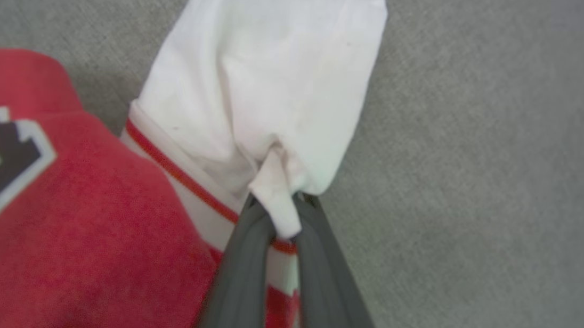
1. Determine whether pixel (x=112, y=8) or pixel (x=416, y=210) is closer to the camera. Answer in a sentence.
Pixel (x=112, y=8) is nearer the lens.
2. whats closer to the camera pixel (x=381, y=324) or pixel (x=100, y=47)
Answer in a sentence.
The closer one is pixel (x=100, y=47).
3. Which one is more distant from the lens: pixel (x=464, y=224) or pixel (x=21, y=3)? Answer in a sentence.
I'd go with pixel (x=464, y=224).
